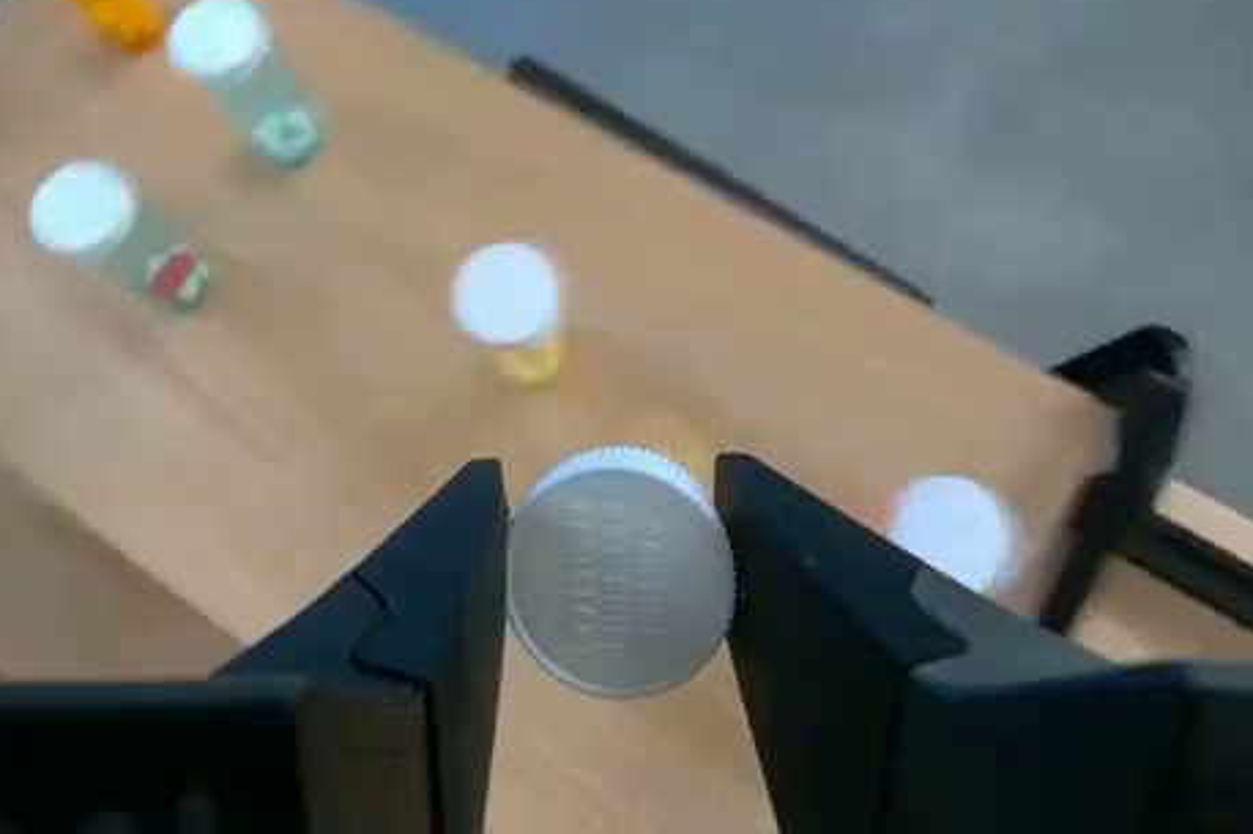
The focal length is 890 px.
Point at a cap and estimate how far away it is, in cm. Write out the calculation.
Pixel: (504, 283)
Endpoints: (452, 295), (562, 295)
Span in pixels = 562 − 452 = 110 px
True span ≈ 2.7 cm
Depth = focal length × true span ÷ span in pixels = 890 × 2.7 ÷ 110 = 21.8 cm
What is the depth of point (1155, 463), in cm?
23.2
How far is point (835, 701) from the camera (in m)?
0.070
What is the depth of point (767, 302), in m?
0.274
